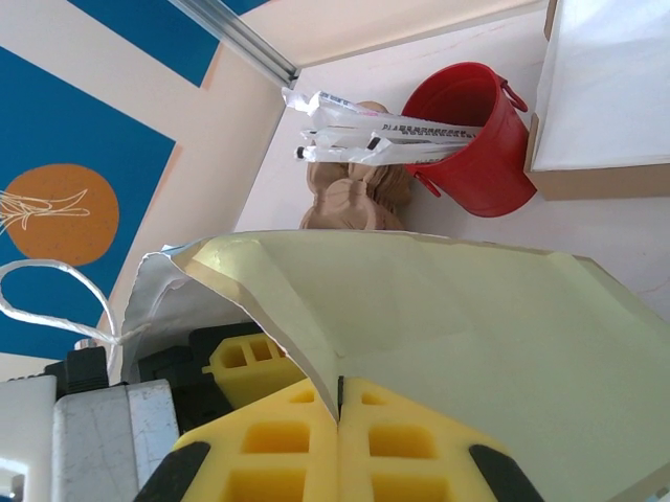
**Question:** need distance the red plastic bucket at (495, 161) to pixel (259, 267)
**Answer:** 11.2 inches

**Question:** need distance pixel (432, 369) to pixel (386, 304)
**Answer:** 0.9 inches

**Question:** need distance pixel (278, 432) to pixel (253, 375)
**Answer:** 3.9 inches

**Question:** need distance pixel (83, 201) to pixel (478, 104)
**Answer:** 23.6 inches

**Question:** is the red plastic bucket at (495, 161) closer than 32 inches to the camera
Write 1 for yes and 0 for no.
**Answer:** 1

